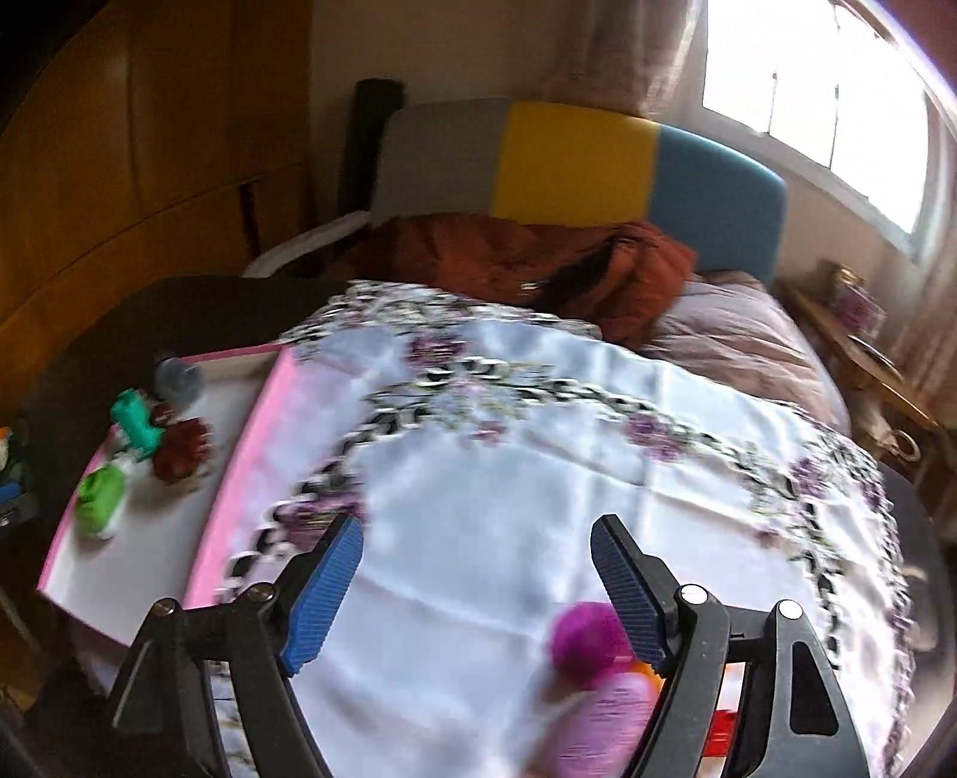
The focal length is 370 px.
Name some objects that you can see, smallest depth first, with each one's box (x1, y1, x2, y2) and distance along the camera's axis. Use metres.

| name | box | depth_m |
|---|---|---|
| pink plastic toy | [551, 602, 635, 689] | 0.167 |
| dark red toy | [152, 418, 212, 485] | 0.212 |
| floral tablecloth | [223, 282, 912, 778] | 0.282 |
| brown jacket | [331, 214, 696, 348] | 0.550 |
| multicolored chair | [246, 98, 785, 283] | 0.736 |

